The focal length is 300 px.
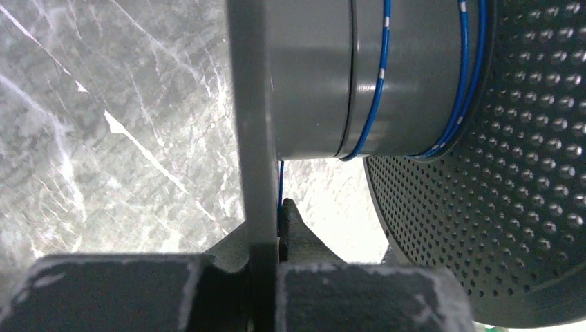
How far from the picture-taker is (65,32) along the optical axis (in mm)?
235

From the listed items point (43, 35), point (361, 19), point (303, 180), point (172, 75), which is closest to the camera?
point (361, 19)

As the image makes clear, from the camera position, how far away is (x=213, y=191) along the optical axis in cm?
31.4

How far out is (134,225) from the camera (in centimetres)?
26.2

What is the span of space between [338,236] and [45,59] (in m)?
0.38

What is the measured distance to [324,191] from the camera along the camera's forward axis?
425 mm

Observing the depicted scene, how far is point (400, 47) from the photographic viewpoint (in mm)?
93

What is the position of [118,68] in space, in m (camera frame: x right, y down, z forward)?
(-0.152, -0.087, 0.259)

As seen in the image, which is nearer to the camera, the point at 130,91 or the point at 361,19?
the point at 361,19

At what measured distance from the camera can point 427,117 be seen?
10.2 centimetres

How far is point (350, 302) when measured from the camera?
3.1 centimetres

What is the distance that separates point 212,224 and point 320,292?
295 millimetres

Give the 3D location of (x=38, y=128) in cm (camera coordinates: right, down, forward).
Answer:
(-19.1, -2.9, 22.1)

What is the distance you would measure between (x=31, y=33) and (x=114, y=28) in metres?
0.06

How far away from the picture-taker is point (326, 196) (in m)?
0.43

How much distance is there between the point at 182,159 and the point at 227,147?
0.05 meters

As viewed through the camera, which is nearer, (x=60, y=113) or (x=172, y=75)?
(x=60, y=113)
